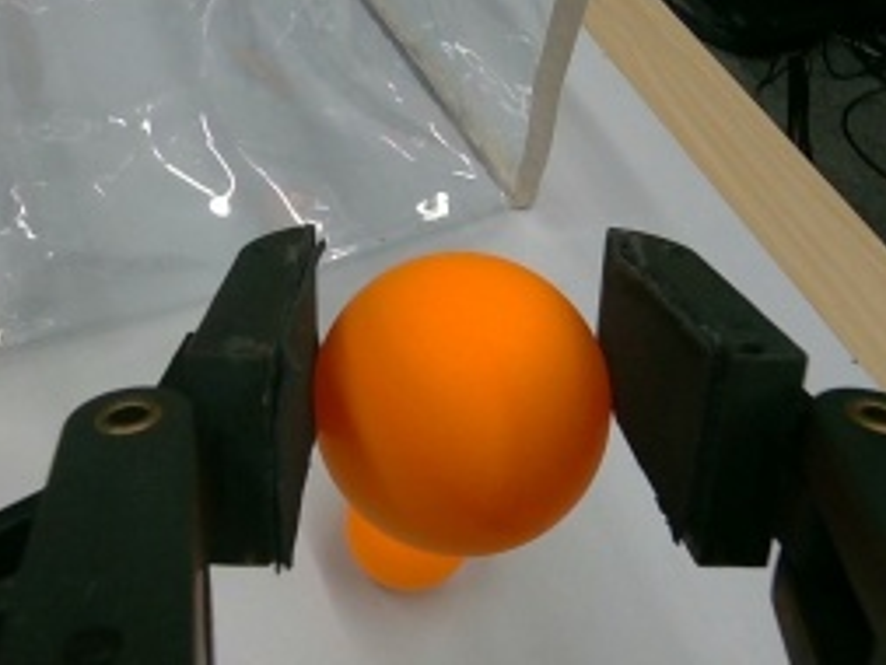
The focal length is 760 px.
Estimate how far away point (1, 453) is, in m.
0.243
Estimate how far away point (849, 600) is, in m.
0.063
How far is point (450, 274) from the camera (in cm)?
9.2
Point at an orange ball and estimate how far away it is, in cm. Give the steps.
Location: (464, 386)
Edge pixels: (462, 253), (462, 554)
Size in the image = 554 - 253 = 301 px
Physical size ≈ 3.5 cm
Distance = focal length · physical size / size in the image = 760 · 3.5 / 301 = 8.8 cm
